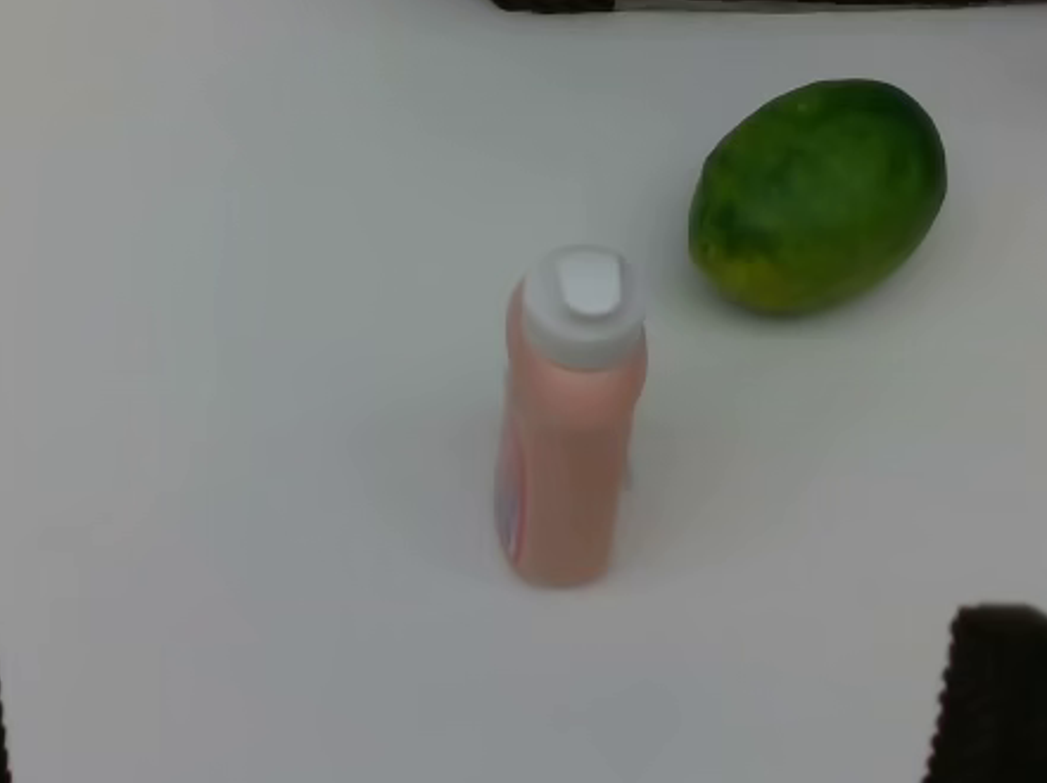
[request] Determine whether the lime is wider than 1 inch.
A) Yes B) No
[reply] A
[request] Which is closer to the camera if you compare the lime and the pink bottle?
A) the lime B) the pink bottle
[reply] B
[request] the pink bottle how wide
A) 0.7 inches B) 1.2 inches
[reply] B
